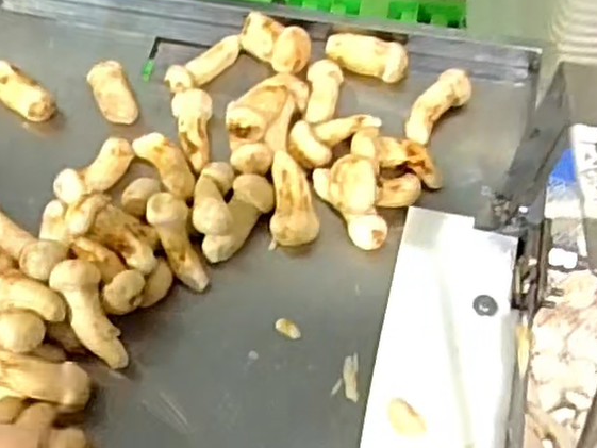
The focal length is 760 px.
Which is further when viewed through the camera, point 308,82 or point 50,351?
point 308,82

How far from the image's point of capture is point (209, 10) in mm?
723

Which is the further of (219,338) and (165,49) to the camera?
(165,49)

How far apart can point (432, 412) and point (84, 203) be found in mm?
295

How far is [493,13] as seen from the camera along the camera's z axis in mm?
1329

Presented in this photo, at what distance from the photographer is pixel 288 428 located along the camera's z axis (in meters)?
0.558

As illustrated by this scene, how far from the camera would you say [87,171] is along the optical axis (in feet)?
2.063

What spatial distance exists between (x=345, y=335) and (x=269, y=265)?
8.8cm

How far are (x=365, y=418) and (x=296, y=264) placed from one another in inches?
5.56

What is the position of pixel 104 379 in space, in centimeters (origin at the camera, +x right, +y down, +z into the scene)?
(-14.7, 11.8, 57.8)

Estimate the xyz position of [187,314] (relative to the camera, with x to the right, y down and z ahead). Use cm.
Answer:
(-8.7, 7.1, 59.8)

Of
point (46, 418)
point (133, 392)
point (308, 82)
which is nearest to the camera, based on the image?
point (46, 418)

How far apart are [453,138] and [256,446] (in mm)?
310

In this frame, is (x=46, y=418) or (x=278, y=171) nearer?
(x=46, y=418)

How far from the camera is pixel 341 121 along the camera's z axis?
2.112 ft

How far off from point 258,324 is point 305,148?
0.149 m

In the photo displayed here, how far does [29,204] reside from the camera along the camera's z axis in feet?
2.110

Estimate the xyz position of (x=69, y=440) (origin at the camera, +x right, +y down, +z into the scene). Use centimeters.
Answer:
(-15.9, 15.0, 52.8)

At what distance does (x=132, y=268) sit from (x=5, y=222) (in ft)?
0.405

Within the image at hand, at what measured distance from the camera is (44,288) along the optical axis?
55.6 centimetres

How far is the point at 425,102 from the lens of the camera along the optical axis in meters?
0.645

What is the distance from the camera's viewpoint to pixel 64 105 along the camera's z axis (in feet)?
2.277

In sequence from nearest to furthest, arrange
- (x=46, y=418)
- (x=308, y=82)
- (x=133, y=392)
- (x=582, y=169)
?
1. (x=582, y=169)
2. (x=46, y=418)
3. (x=133, y=392)
4. (x=308, y=82)
